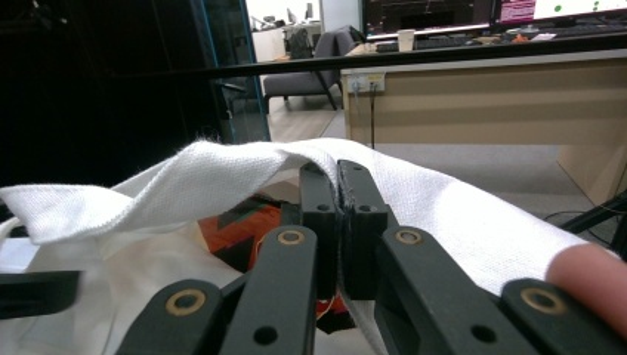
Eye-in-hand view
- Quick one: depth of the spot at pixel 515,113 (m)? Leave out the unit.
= 1.38
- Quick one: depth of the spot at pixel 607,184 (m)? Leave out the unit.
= 1.44
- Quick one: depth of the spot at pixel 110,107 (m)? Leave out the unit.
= 1.36
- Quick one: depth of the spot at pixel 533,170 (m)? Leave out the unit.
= 1.85
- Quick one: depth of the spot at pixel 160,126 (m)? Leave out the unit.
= 1.49
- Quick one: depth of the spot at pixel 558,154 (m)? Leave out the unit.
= 1.91
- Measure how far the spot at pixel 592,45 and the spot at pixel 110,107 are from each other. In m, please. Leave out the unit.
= 1.71
